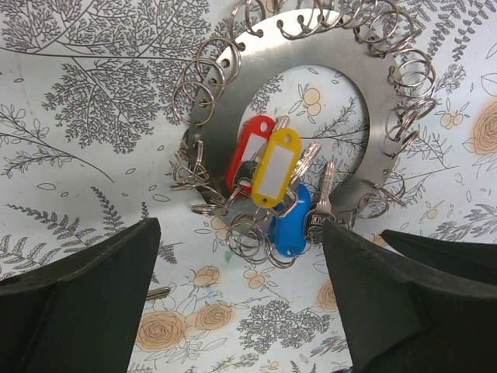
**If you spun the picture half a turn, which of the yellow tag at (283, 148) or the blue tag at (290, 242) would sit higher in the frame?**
The blue tag

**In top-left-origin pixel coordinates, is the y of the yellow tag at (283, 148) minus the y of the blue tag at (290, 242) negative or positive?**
Negative

